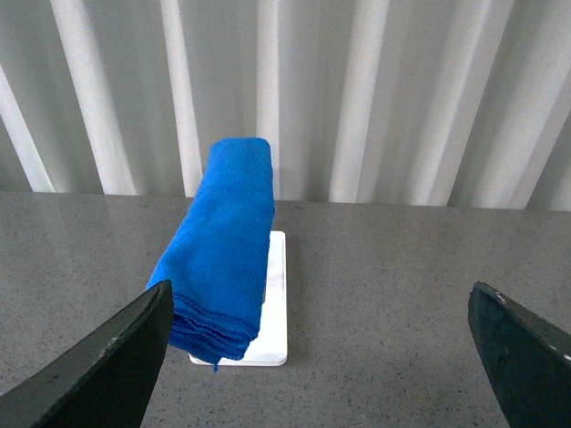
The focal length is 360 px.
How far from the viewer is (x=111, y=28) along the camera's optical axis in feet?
1.812

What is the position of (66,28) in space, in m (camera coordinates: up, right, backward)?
(0.273, -0.323, -0.535)

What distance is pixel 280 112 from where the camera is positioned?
0.607 meters

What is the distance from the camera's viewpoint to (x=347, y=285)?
1.684 feet

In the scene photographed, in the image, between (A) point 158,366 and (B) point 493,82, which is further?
(B) point 493,82

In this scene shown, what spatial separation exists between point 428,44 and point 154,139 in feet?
1.632

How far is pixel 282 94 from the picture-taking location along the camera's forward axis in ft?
1.945

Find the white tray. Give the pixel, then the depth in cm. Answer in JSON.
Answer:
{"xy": [271, 315], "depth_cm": 45.2}

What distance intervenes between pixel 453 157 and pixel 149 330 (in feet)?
2.269

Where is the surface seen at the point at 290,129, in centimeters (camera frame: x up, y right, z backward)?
(14.6, 0.9, -63.3)

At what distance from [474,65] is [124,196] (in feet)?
2.167

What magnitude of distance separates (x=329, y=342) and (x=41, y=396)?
39.5cm

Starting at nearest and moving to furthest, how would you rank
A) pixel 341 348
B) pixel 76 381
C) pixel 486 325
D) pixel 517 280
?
pixel 76 381
pixel 486 325
pixel 341 348
pixel 517 280

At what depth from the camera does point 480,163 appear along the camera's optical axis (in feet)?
2.341

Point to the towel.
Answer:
(221,251)

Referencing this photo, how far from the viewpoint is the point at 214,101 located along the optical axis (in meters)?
0.616

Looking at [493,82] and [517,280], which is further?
[493,82]

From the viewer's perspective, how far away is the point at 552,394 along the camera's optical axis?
72 millimetres

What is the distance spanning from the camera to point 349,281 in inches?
20.45
